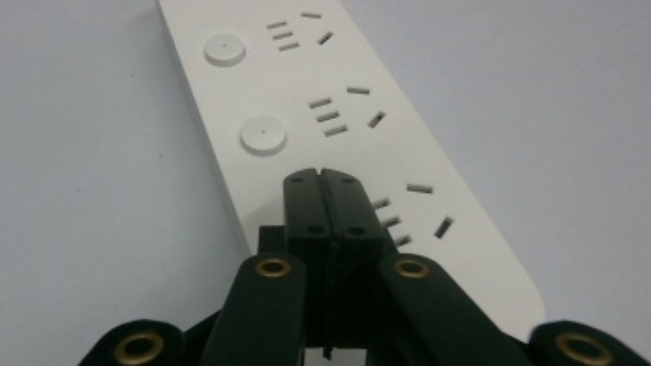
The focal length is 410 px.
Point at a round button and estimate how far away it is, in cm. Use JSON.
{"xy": [226, 51], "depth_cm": 14.4}
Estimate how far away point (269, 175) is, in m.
0.123
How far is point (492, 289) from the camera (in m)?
0.108
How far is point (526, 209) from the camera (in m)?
0.157
